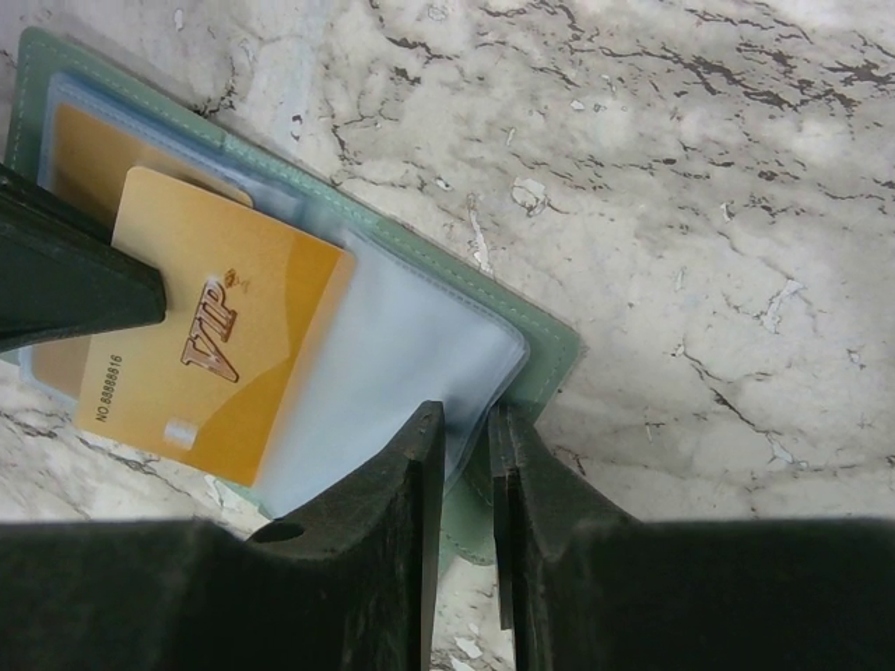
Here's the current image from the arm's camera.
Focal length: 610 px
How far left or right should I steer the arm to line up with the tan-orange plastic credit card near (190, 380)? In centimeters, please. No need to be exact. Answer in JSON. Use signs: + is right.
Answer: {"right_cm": -7}
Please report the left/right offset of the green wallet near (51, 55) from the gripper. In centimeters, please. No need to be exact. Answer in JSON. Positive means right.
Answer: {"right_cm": -11}
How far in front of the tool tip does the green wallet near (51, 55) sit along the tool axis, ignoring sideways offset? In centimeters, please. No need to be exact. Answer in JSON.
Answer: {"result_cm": 8}
